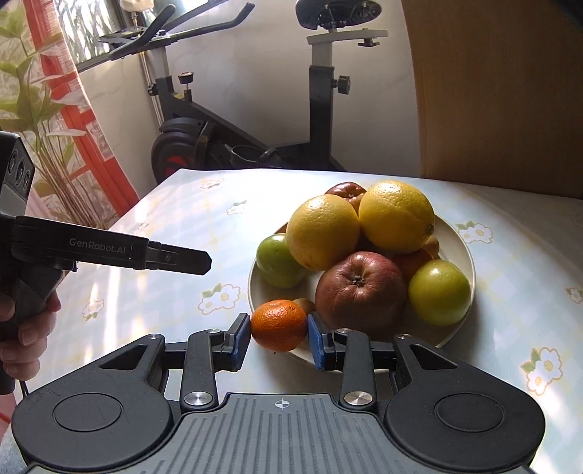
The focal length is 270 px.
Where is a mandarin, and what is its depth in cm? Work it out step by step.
Position in the image: (279, 325)
Opposite edges: (278, 299), (278, 352)
Span in pixels = 352 - 299 = 53 px
Actual span ≈ 2.7 cm
Depth = focal length × actual span / span in pixels = 270 × 2.7 / 53 = 13.8 cm
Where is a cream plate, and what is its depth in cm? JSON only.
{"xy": [461, 241], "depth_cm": 20.0}
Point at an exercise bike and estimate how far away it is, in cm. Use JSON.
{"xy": [222, 125], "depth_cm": 82.3}
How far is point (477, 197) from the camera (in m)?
0.275
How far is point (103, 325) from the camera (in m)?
0.281
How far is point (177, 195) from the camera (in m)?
0.492
